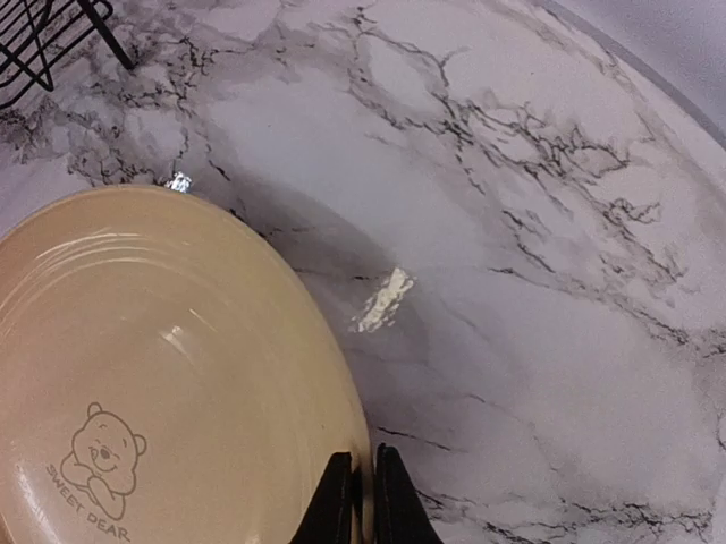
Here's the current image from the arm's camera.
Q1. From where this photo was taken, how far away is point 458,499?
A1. about 117 millimeters

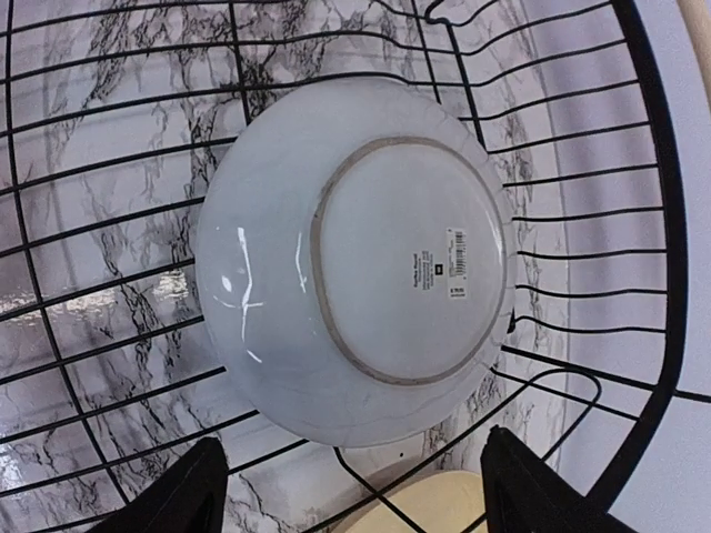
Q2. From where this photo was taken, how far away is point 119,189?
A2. about 164 millimeters

